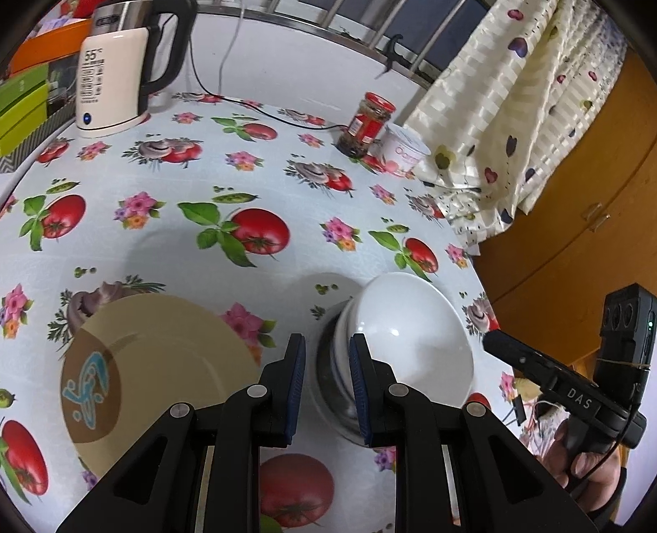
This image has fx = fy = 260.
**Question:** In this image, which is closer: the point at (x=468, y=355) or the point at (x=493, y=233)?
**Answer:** point at (x=468, y=355)

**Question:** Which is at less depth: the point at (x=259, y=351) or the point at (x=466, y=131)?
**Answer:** point at (x=259, y=351)

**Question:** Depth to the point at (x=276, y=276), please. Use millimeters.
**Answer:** 246

